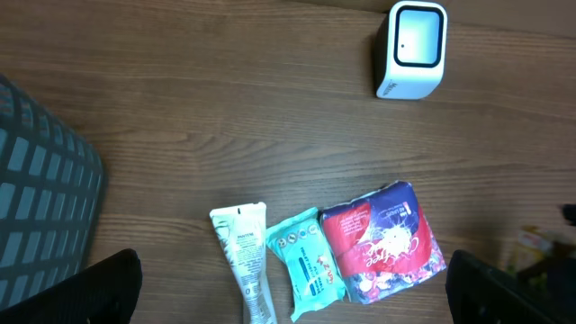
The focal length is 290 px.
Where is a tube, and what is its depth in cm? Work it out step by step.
Pixel: (238, 220)
Edge pixels: (237, 206), (246, 305)
Size in pixels = sqrt((246 - 237)^2 + (305 - 206)^2) = 99 px
Actual size: about 11.9 cm
Depth = focal length * actual size / size in pixels = 290 * 11.9 / 99 = 34.9 cm
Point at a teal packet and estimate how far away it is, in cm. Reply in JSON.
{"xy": [297, 242], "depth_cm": 38.4}
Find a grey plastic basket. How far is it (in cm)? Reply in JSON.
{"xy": [52, 179], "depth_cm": 27.9}
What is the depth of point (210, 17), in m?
0.478
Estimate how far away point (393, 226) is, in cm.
36.9
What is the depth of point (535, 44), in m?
0.534
